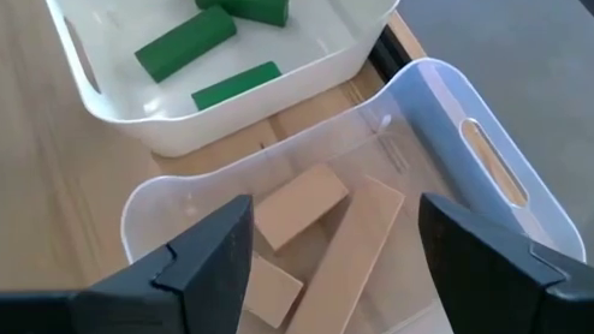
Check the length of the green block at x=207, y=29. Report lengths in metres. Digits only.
0.075
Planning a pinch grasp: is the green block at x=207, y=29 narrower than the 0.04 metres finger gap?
Yes.
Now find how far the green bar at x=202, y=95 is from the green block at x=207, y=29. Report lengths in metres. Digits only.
0.061
